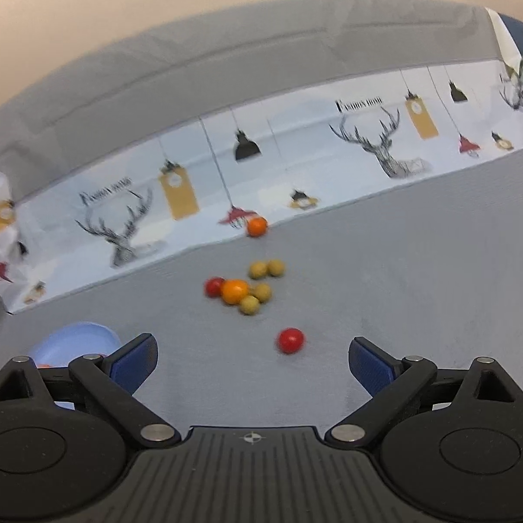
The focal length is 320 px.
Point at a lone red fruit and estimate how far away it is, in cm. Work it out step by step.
Pixel: (290, 340)
Edges: (278, 345), (303, 335)
Apparent size = √((303 − 278)² + (345 − 335)²) = 27 px
Actual size ≈ 3.2 cm
Distance = focal length × actual size / apparent size = 320 × 3.2 / 27 = 37.9 cm
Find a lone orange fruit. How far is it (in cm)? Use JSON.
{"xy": [257, 227], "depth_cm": 56.5}
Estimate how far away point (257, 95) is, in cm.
62.8
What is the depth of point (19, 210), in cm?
61.3
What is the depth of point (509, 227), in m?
0.43
